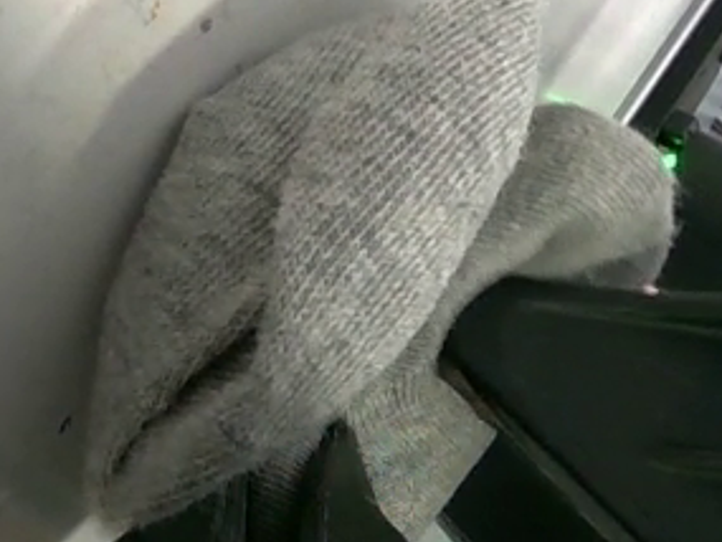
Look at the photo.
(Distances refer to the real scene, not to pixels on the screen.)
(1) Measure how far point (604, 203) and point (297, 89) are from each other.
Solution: ~2.3 in
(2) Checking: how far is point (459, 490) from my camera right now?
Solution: ~7.3 in
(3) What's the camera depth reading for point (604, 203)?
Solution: ~5.8 in
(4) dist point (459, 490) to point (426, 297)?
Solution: ~3.3 in
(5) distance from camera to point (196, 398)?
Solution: ~4.3 in
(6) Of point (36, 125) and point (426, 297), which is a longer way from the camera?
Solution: Point (426, 297)
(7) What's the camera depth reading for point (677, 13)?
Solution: ~14.0 in
